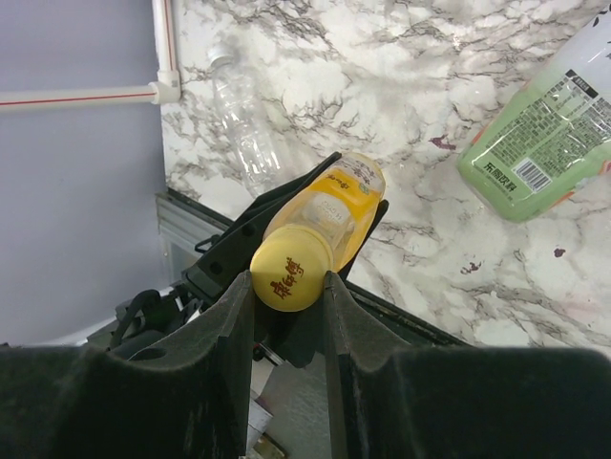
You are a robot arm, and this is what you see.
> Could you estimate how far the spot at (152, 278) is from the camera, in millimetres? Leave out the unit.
849
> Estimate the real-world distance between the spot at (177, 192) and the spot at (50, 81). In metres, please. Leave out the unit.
0.265
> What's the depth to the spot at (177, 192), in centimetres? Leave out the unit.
73.4
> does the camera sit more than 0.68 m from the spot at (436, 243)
no
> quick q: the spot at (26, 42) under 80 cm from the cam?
yes
